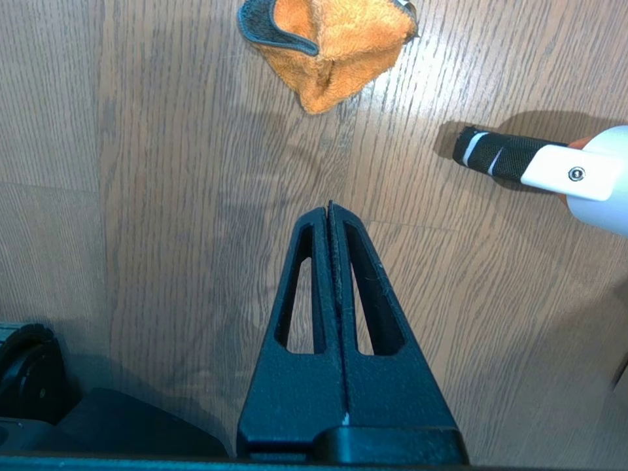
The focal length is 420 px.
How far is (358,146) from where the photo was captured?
1.369ft

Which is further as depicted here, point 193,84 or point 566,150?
point 193,84

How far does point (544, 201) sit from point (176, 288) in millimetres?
407

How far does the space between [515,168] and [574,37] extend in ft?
0.54

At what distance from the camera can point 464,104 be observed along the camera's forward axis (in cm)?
40.8

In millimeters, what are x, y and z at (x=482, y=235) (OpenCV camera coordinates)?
(178, 0, 456)

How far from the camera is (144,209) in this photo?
0.43m

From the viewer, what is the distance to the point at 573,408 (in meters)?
0.55

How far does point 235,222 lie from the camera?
0.44 metres

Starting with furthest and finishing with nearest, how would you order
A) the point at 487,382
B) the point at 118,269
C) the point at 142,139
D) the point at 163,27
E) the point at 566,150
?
the point at 487,382
the point at 118,269
the point at 142,139
the point at 163,27
the point at 566,150

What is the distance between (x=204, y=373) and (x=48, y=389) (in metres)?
0.18

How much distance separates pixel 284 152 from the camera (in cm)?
41.6

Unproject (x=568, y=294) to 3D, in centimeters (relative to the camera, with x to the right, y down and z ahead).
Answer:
(28.7, 6.7, 48.8)

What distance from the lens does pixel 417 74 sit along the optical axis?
0.40 meters

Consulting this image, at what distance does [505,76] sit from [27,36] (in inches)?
17.59

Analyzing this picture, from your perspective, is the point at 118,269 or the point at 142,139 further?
the point at 118,269

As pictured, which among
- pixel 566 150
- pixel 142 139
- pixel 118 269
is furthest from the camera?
pixel 118 269

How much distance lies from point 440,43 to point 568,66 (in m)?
0.12

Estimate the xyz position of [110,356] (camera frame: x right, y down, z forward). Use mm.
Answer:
(-250, 149, 499)

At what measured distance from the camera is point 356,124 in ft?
1.34

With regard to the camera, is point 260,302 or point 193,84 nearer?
point 193,84

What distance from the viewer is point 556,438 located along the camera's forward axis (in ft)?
1.85

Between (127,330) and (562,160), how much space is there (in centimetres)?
46.7
